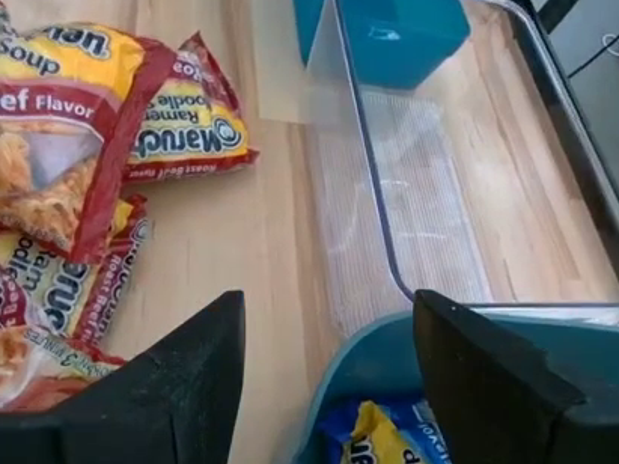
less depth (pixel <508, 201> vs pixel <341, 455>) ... pixel <341, 455>
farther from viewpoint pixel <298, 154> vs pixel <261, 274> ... pixel <298, 154>
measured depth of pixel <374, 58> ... 38.5cm
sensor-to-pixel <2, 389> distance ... 15.9cm
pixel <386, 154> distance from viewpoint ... 39.0cm
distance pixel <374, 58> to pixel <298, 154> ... 10.2cm
